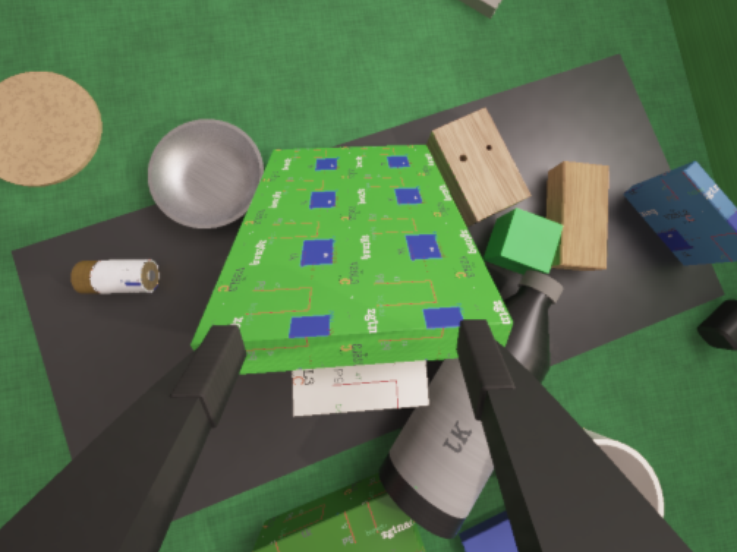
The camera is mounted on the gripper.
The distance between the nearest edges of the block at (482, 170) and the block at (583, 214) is 2.8 cm.
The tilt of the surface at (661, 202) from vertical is 0 degrees.
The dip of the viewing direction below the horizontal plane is 87 degrees.
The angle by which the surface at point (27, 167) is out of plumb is 90 degrees.
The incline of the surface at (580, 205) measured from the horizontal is 0 degrees.
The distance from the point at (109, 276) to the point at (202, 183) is 9.9 cm.
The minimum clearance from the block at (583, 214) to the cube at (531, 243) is 0.6 cm.
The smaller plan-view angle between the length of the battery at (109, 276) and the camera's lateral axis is 1 degree.
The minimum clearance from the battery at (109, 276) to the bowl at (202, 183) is 3.7 cm.
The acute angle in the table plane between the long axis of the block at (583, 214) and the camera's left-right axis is 85 degrees.
